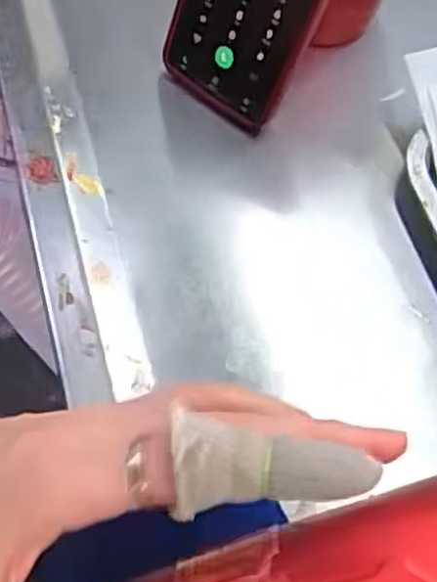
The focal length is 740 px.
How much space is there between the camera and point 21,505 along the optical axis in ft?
0.690

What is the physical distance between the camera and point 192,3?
42.3cm

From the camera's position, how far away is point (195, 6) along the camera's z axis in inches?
16.64

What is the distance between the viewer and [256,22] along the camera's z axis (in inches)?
15.94

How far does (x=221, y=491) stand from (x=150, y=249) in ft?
0.697

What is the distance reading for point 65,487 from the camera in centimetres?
20.9

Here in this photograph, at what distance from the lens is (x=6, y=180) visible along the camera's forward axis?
2.395 ft

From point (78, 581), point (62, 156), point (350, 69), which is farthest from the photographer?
point (350, 69)

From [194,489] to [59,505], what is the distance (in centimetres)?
4.0

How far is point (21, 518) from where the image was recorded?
0.209 meters

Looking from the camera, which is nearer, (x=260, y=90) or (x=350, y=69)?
(x=260, y=90)

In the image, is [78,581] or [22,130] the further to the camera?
[22,130]

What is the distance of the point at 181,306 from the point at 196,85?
145 millimetres

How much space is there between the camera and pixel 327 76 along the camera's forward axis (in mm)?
475

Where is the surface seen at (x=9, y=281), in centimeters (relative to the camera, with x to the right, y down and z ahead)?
(-19.1, -0.9, 65.8)

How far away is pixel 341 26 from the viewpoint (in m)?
0.463

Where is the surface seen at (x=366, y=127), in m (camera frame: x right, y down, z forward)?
(0.089, -0.100, 0.462)

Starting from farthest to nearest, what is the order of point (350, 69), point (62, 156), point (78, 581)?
point (350, 69), point (62, 156), point (78, 581)

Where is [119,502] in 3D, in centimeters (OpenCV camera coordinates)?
(-2.9, 6.1, 20.9)

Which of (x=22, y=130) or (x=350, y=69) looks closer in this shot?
(x=22, y=130)

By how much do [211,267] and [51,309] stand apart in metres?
0.088

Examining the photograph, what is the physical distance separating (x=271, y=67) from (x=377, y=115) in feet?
0.274
